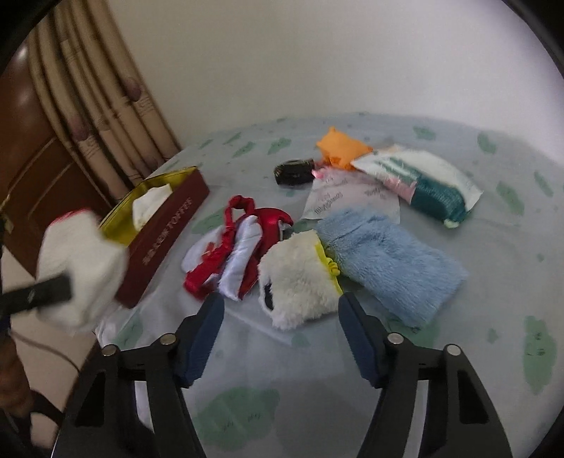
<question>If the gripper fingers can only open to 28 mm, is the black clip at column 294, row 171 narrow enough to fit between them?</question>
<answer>no</answer>
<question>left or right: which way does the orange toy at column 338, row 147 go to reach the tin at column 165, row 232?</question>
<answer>left</answer>
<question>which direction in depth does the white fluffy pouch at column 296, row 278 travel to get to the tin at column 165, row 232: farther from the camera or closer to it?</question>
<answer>farther</answer>
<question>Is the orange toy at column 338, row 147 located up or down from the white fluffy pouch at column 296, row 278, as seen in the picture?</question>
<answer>up</answer>
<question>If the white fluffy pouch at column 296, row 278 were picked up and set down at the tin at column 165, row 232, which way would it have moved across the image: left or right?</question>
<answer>left</answer>
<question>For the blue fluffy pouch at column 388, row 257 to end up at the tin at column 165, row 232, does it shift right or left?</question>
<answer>left</answer>
